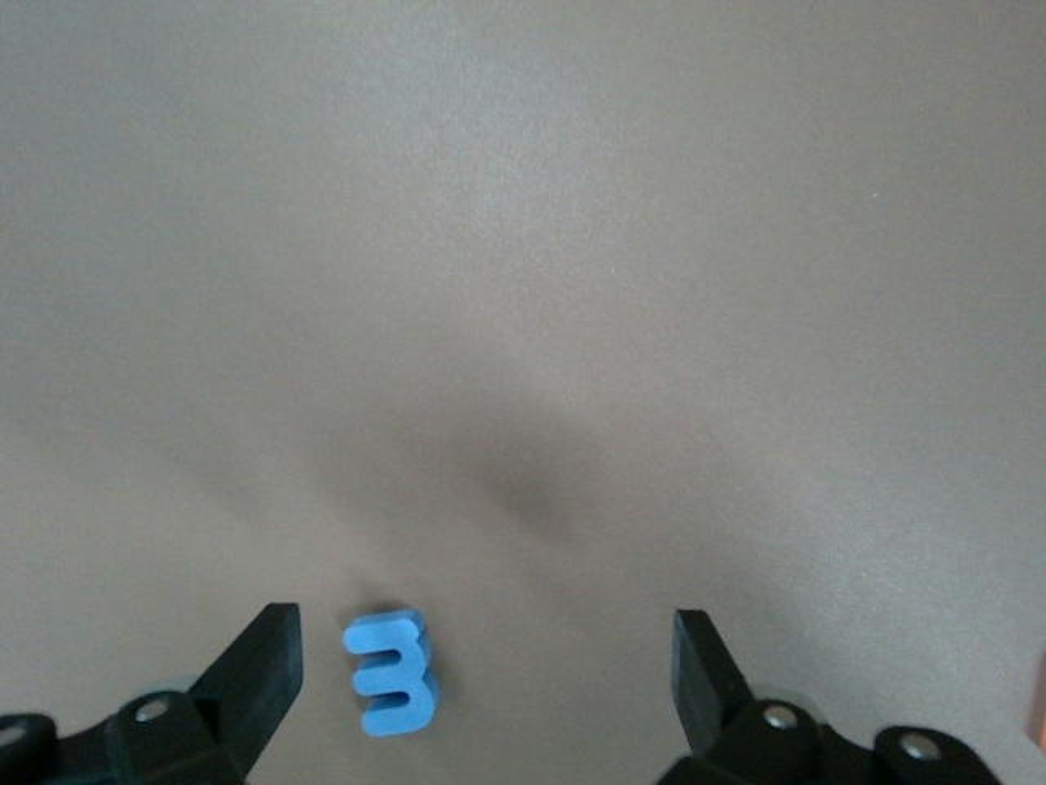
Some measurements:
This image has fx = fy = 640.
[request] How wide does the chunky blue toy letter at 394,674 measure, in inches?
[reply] 1.0 inches.
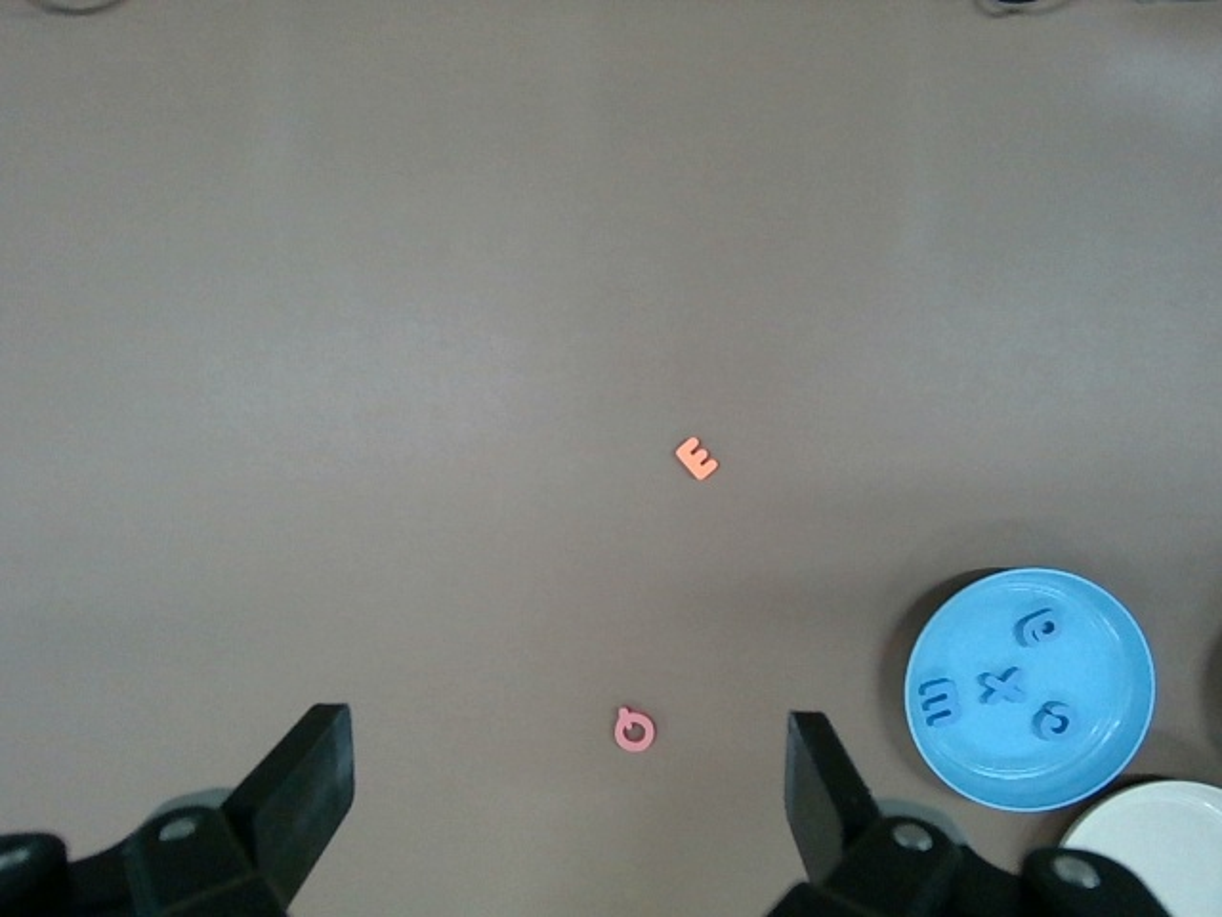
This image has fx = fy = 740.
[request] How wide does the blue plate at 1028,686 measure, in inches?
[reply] 7.6 inches.
